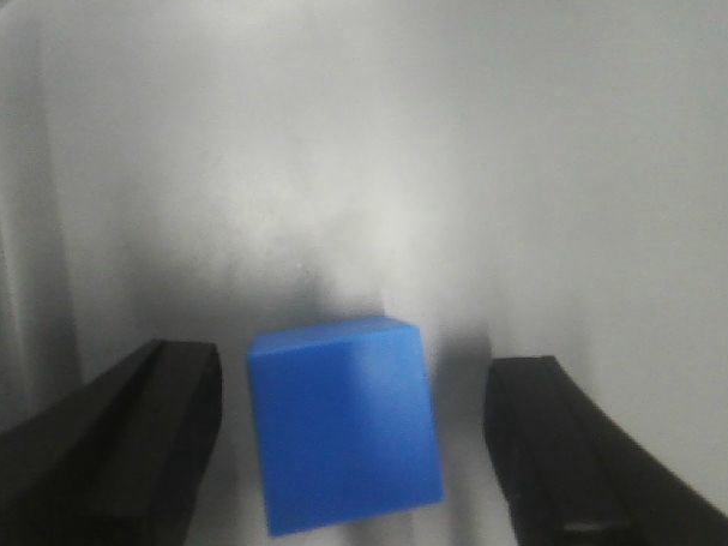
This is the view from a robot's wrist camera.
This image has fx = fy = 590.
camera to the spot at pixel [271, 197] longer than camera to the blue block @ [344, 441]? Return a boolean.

true

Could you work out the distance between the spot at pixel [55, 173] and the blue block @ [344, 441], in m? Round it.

0.09

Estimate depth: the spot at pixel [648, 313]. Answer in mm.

156

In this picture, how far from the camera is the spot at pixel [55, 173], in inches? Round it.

5

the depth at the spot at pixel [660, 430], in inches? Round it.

6

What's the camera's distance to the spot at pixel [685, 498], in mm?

76

